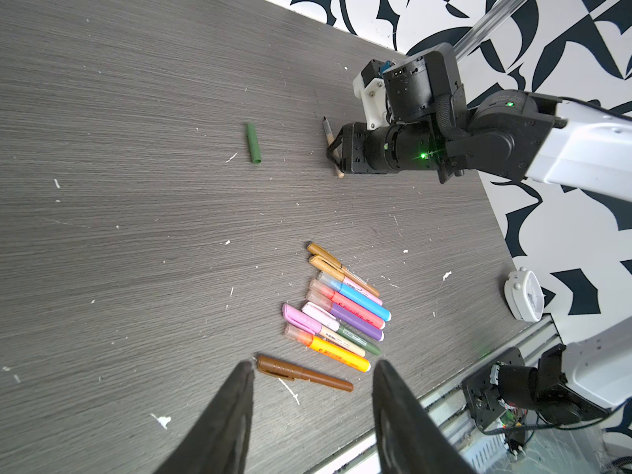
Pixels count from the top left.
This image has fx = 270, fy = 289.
Of the point at (192, 190) and the point at (354, 222), the one in front from the camera's view is the point at (192, 190).
Looking through the camera, the point at (45, 362) is about 23.0 cm away.
The estimated distance from the point at (325, 393) to the point at (447, 290) is 31.5 cm.
